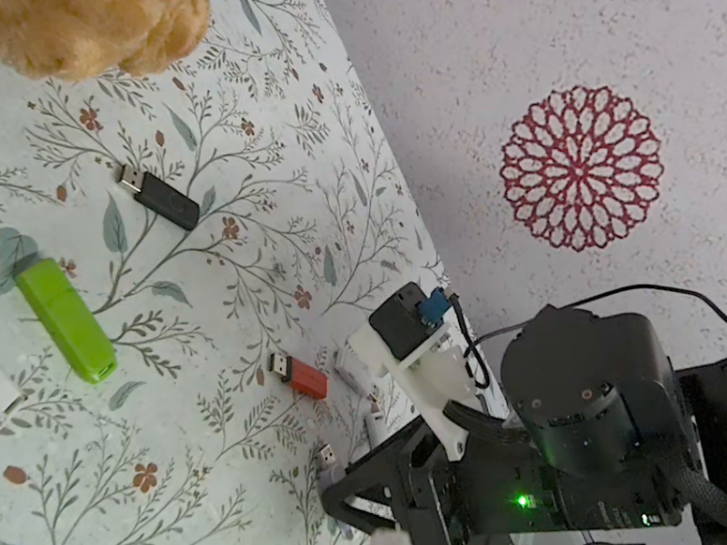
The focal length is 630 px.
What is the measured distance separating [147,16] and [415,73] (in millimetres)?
512

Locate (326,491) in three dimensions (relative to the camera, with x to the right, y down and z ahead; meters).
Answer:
(-0.023, 0.129, 0.403)

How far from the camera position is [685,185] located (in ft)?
2.17

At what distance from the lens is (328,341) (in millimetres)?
489

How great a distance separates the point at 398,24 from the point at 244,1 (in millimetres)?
229

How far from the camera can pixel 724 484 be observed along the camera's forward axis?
11.45 inches

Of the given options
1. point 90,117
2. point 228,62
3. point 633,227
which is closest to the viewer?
point 90,117

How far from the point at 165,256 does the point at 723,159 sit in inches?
22.38

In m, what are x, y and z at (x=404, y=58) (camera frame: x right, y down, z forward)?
(0.048, -0.234, 0.728)

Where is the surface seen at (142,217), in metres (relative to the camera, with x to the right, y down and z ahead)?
(-0.128, -0.031, 0.380)

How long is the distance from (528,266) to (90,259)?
0.54 meters

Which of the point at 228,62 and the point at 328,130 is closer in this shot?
the point at 228,62

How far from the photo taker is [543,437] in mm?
287

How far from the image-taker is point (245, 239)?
44.8 cm

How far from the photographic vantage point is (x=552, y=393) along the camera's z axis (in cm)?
28.2

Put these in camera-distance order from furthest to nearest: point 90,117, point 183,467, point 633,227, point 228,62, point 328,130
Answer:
1. point 633,227
2. point 328,130
3. point 228,62
4. point 90,117
5. point 183,467

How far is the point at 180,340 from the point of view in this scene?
372 mm

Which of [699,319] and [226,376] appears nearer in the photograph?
[226,376]

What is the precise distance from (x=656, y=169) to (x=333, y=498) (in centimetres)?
49.3

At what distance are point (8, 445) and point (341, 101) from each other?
0.44m

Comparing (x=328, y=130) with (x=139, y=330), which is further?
(x=328, y=130)

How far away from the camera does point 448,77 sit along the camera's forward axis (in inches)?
28.21

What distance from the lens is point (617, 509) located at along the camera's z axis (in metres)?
0.31
